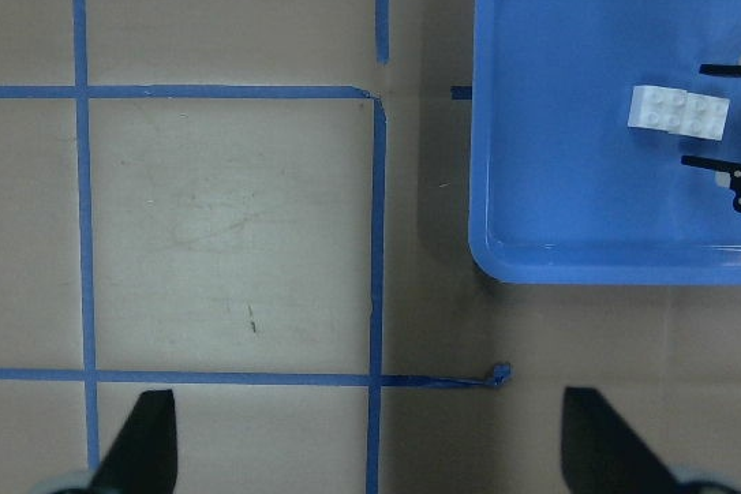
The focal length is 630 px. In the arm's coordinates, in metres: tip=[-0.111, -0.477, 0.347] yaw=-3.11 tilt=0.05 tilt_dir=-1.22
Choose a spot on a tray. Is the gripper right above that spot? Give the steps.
Tray: pixel (536, 111)
Going straight down, the gripper lands at: (349, 211)
Error right in the picture: about 0.150 m
Error up in the picture: about 0.078 m
Picture right, in the arm's axes = (cos(yaw), sin(yaw)) = (cos(-3.11), sin(-3.11)) = (-1.000, -0.032)
Picture up, in the arm's axes = (-sin(yaw), cos(yaw)) = (0.032, -1.000)
Move = error right * picture right + error up * picture up = 0.150 * (-1.000, -0.032) + 0.078 * (0.032, -1.000) = (-0.148, -0.083) m
Goal = tip + move = (-0.111, -0.477) + (-0.148, -0.083) = (-0.259, -0.560) m
Length of the move = sqrt((-0.148)^2 + (-0.083)^2) = 0.170 m
Lined up (within 0.02 m)? 0.170 >= 0.02, so no
